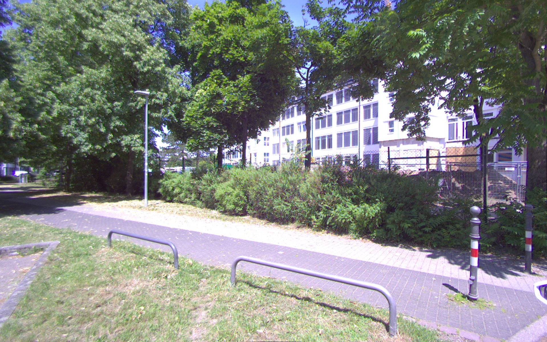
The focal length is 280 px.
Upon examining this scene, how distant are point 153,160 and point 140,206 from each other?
310cm

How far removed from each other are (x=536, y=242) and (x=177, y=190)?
1193 cm

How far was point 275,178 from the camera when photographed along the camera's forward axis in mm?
8483

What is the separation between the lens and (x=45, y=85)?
12544 mm

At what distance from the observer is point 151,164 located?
45.4 feet

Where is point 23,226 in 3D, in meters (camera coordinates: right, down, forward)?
(-6.27, 1.29, 6.99)

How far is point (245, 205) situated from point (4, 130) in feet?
25.2

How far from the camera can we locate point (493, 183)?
16774 mm

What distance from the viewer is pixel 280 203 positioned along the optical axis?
7970 mm

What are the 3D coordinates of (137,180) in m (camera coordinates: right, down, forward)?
(-8.36, 0.41, 16.92)

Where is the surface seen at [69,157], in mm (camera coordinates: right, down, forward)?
(-16489, -1203, 22483)

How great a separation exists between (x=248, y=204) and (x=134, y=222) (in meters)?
3.80

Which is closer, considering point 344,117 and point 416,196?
point 416,196

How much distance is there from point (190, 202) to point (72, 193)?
350 inches

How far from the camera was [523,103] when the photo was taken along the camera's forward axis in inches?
217

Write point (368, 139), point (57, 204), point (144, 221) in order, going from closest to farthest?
1. point (144, 221)
2. point (57, 204)
3. point (368, 139)

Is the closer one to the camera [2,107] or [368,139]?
[2,107]

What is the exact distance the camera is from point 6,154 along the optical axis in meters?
9.93

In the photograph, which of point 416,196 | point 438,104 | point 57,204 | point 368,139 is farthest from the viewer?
point 368,139

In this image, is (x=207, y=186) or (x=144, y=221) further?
(x=207, y=186)

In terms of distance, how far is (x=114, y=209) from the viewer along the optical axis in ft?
34.4

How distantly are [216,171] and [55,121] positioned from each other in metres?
9.68

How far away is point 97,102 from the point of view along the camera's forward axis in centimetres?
1214
